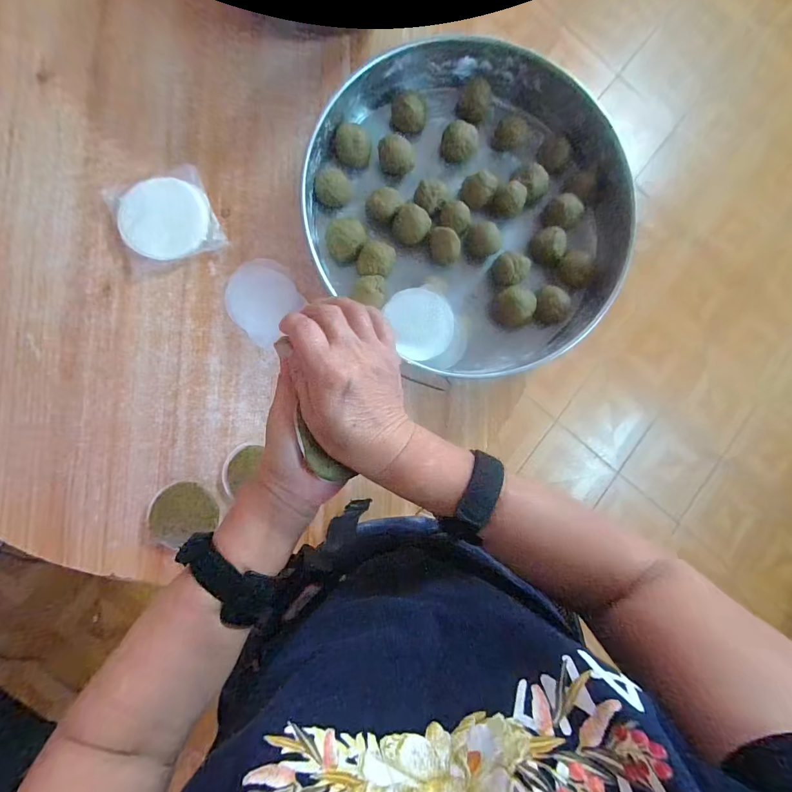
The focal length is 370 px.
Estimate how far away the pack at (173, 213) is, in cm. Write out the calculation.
Edge pixels: (118, 236), (212, 207)
Physical size ≈ 13.0 cm
Apparent size = √((212 - 118)² + (236 - 207)²) = 98 px
Depth = focal length × physical size / apparent size = 370 × 13.0 / 98 = 49.1 cm
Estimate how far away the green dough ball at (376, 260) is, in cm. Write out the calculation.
Edge pixels: (357, 258), (396, 258)
Physical size ≈ 5.3 cm
Apparent size = 396 - 357 = 39 px
Depth = focal length × physical size / apparent size = 370 × 5.3 / 39 = 50.3 cm
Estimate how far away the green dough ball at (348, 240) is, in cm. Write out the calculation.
Edge pixels: (346, 217), (346, 264)
Physical size ≈ 6.3 cm
Apparent size = 264 - 217 = 47 px
Depth = focal length × physical size / apparent size = 370 × 6.3 / 47 = 49.6 cm
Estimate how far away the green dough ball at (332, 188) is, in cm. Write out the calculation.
Edge pixels: (332, 166), (332, 210)
Physical size ≈ 5.9 cm
Apparent size = 210 - 166 = 44 px
Depth = focal length × physical size / apparent size = 370 × 5.9 / 44 = 49.6 cm
